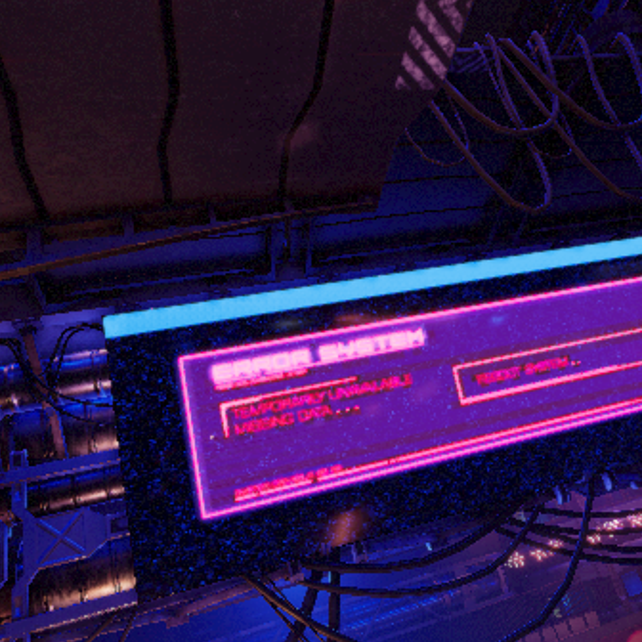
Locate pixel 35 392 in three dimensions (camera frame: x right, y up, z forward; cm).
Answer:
(-474, -116, 1082)

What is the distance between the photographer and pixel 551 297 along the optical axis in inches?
460

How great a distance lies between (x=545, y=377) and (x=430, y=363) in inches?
91.1

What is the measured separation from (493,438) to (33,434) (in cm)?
819

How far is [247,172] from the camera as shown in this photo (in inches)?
178

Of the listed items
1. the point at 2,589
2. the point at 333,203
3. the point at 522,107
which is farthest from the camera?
the point at 2,589

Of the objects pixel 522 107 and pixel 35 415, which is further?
pixel 35 415

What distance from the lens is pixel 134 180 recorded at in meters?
4.36

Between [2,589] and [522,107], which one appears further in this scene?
[2,589]

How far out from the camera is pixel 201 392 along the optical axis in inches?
401

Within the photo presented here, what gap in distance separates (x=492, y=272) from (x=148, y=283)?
20.6 ft

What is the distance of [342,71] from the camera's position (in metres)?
3.82

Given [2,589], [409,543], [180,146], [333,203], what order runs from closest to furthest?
[180,146], [333,203], [2,589], [409,543]

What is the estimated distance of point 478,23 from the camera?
2993 inches

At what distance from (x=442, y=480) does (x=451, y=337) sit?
2.53 m

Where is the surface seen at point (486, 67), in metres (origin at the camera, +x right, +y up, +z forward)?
(2.31, 3.53, 8.11)

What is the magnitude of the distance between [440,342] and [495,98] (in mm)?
4405

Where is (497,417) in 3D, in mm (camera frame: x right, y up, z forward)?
(3258, -1733, 11049)

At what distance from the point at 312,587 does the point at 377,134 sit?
831 cm

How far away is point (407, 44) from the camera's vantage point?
3.71m

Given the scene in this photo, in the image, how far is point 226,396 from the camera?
1026 cm

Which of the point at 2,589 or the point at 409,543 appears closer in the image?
the point at 2,589

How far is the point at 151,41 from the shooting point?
11.1 feet
